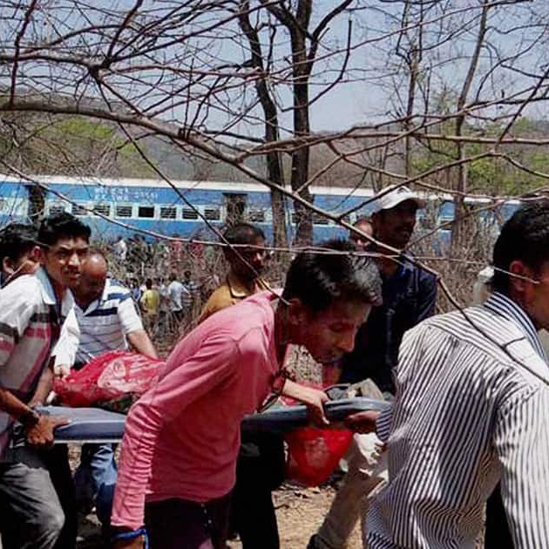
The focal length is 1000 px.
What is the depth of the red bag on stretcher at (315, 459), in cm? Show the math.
Opposite edges: (285, 440), (352, 440)
Actual span ~ 26.3 cm
Apparent span = 352 - 285 = 67 px
Depth = focal length * actual span / apparent span = 1000 * 26.3 / 67 = 392.5 cm
